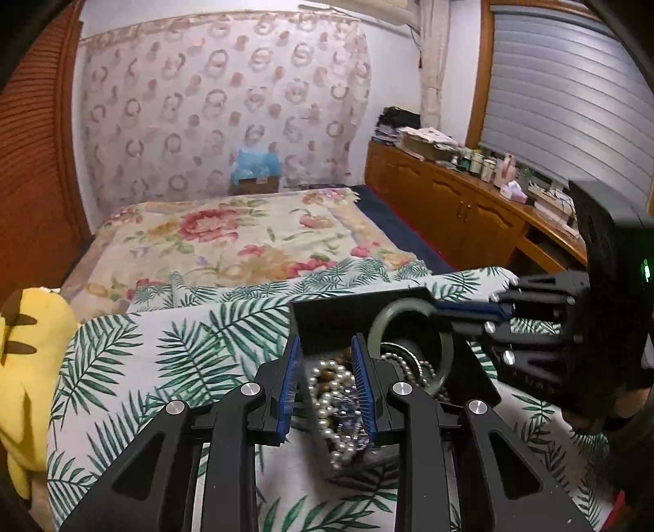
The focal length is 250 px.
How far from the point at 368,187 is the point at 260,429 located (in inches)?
59.70

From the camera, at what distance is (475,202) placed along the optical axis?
1209 millimetres

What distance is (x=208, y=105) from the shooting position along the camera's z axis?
52.54 inches

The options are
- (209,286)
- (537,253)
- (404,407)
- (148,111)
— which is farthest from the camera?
(148,111)

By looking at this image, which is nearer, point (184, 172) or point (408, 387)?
point (408, 387)

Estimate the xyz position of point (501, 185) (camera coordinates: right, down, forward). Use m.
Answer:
(1.068, -0.565, 1.189)

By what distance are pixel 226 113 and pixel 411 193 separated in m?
1.483

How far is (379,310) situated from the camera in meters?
0.215

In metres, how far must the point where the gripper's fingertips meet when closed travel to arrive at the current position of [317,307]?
0.065

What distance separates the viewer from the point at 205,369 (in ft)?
0.629

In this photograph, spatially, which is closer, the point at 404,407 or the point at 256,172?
the point at 404,407

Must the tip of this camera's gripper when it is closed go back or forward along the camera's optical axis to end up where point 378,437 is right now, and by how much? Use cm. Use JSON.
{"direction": "back", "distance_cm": 6.6}

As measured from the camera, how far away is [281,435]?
66mm

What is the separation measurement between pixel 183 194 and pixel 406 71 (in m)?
2.186

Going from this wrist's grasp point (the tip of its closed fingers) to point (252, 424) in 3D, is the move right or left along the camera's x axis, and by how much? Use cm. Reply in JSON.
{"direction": "left", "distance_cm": 2.2}

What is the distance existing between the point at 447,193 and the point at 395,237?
0.689m

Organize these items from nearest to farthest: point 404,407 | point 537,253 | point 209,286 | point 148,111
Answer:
point 404,407, point 209,286, point 537,253, point 148,111

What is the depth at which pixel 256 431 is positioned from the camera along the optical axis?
0.064 meters

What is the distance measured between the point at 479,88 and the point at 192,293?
7.082ft

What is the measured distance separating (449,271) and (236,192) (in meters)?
1.520

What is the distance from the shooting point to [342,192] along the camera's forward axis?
135.7 cm

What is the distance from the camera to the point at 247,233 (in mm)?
931

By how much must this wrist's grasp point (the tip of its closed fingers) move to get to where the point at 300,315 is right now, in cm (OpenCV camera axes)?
(-2.0, -0.6, 6.1)

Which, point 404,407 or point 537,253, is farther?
point 537,253

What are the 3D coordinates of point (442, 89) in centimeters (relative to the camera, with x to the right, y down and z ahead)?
(97.3, -159.4, 150.3)

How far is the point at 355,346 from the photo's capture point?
109 millimetres

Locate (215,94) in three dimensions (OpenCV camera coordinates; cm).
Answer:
(-79.0, -130.7, 130.7)
